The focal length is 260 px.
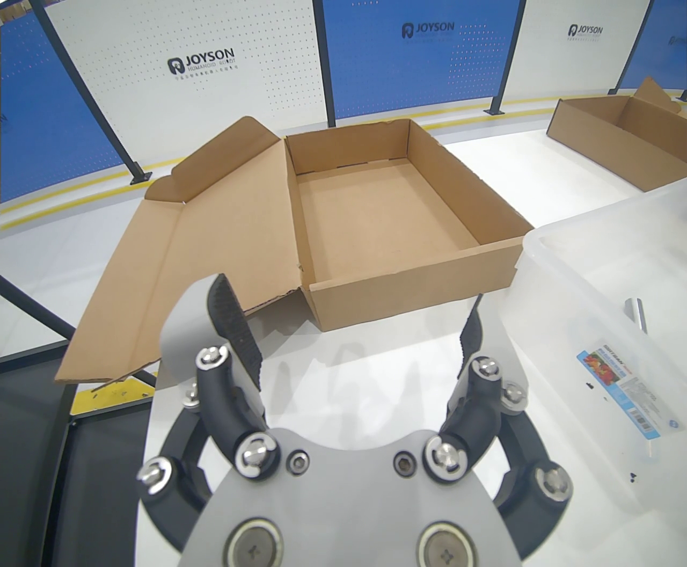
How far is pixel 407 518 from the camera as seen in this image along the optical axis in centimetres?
4.9

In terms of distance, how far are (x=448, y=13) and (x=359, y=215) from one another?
2.098 m

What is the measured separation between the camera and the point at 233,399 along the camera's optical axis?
0.254ft

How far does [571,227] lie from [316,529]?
0.242 m

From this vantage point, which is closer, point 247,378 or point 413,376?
point 247,378

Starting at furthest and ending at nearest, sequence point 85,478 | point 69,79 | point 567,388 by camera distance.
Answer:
point 69,79 > point 85,478 > point 567,388

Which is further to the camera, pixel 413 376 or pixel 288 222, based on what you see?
pixel 288 222

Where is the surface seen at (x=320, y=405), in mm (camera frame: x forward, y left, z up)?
(216, 11, -104)

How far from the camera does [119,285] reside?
312 mm

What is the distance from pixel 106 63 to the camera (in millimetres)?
1275

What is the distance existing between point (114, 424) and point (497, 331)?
1.104m

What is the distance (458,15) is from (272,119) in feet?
4.544

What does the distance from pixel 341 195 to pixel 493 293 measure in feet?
0.854

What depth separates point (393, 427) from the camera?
199 millimetres

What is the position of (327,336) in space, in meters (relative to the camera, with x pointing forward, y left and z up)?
(0.259, 0.006, -0.054)

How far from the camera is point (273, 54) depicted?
150.3cm

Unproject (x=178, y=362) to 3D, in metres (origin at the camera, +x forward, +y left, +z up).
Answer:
(0.092, 0.056, -0.029)

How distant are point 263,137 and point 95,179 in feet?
6.282

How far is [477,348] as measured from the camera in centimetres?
9.4

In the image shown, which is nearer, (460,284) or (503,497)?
(503,497)

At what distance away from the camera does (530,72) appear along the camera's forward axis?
6.299 feet

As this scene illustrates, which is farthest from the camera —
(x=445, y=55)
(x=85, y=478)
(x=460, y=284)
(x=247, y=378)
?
(x=445, y=55)

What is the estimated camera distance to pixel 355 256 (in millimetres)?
325
